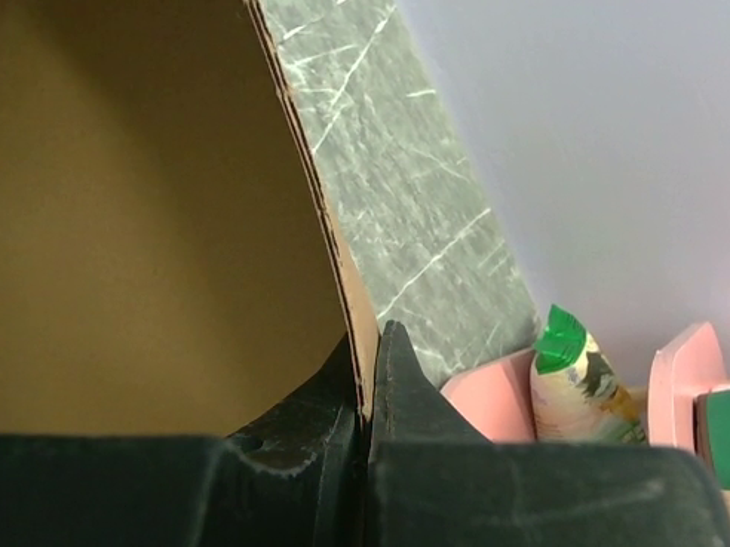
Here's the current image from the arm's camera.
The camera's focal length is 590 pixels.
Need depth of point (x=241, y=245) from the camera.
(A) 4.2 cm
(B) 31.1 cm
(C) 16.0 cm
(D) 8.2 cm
(C)
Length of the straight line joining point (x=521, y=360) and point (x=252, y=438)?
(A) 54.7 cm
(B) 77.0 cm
(A)
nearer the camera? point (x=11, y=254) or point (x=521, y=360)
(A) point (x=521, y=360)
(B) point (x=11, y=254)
(B)
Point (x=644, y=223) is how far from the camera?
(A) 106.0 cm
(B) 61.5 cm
(B)
